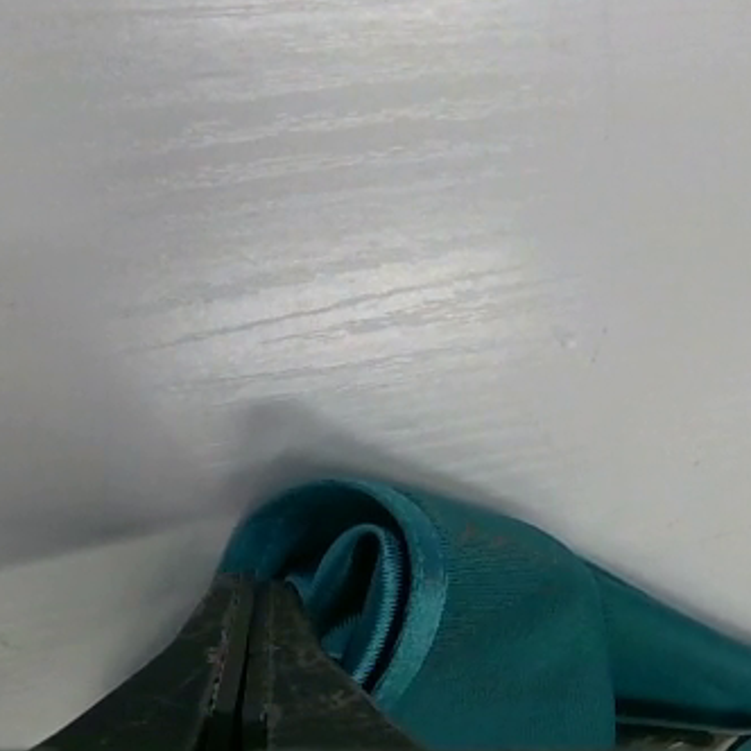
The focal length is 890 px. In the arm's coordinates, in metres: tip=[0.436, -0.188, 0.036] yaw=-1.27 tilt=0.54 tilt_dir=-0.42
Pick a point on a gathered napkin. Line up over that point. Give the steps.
Gathered napkin: at (489, 639)
Where the gripper would land: (218, 529)
Offset right in the picture ≈ 0.046 m
Offset up in the picture ≈ -0.021 m
Picture right, in the arm's axes = (cos(yaw), sin(yaw)) = (cos(-1.27), sin(-1.27)) = (0.296, -0.955)
Picture up, in the arm's axes = (-sin(yaw), cos(yaw)) = (0.955, 0.296)
Move = offset right * picture right + offset up * picture up = 0.046 * (0.296, -0.955) + (-0.021) * (0.955, 0.296) = (-0.006, -0.050) m
Goal = tip + move = (0.436, -0.188) + (-0.006, -0.050) = (0.430, -0.238) m
Distance to move = sqrt((-0.006)^2 + (-0.050)^2) = 0.050 m
Lined up already (within 0.02 m)? 0.050 >= 0.02, so no
